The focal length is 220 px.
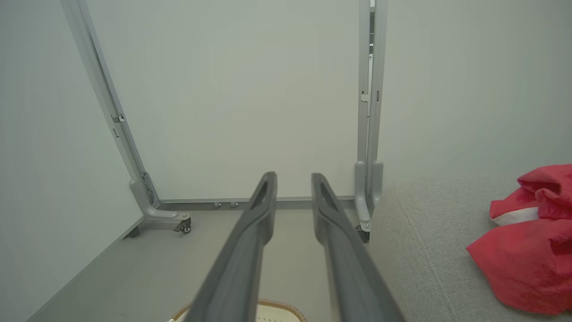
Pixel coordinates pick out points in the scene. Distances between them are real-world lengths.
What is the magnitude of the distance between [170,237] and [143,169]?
335mm

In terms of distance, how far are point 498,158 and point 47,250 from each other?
1.483m

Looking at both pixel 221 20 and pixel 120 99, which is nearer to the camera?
pixel 221 20

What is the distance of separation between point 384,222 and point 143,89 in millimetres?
949

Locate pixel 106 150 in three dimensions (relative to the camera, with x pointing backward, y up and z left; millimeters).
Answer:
(-778, 36, 652)

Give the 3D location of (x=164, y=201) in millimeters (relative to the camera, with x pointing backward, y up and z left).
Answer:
(-1057, -205, 592)

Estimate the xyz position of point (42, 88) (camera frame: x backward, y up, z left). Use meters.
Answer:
(-0.583, 0.204, 0.693)

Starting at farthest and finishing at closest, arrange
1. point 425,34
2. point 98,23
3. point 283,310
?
1. point 98,23
2. point 425,34
3. point 283,310

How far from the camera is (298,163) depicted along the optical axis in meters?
0.892

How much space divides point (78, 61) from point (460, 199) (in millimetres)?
1111

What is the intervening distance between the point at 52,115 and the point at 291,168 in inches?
31.03

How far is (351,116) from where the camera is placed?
79.4 centimetres

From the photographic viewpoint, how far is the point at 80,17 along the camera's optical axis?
687mm

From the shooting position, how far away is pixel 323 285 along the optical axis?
0.639m

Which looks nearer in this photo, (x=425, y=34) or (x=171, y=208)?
(x=425, y=34)

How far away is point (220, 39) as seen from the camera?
74.3cm

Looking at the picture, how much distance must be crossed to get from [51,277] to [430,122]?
4.192 ft

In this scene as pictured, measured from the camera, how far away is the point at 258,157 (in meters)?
0.905

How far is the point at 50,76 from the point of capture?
60.3cm

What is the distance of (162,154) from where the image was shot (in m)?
0.953

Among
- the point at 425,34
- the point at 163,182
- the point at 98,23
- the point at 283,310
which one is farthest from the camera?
the point at 163,182

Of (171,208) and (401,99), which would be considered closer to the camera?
(401,99)

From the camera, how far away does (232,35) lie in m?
0.734
